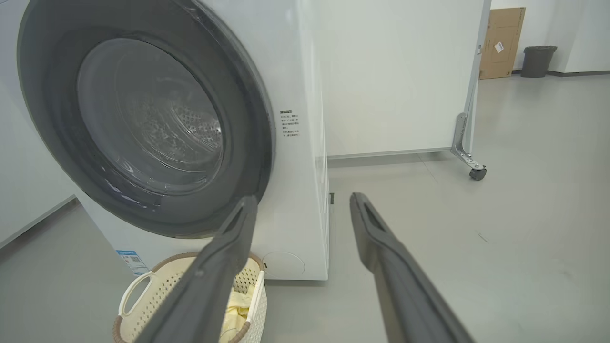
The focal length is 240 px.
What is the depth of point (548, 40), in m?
2.524
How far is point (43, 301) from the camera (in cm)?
67.2
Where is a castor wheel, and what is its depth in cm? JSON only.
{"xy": [477, 173], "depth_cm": 93.2}
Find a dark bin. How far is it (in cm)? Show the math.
Pixel: (539, 54)
Opposite edges: (524, 59), (549, 63)
Apparent span = √((549 - 524)² + (63 - 59)²) = 25 px
True span ≈ 25.3 cm
Depth = focal length × true span / apparent span = 240 × 25.3 / 25 = 242.9 cm
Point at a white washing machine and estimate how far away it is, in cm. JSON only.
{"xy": [170, 84], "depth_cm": 40.5}
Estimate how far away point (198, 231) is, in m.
0.500
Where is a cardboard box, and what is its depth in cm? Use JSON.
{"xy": [505, 24], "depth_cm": 245.4}
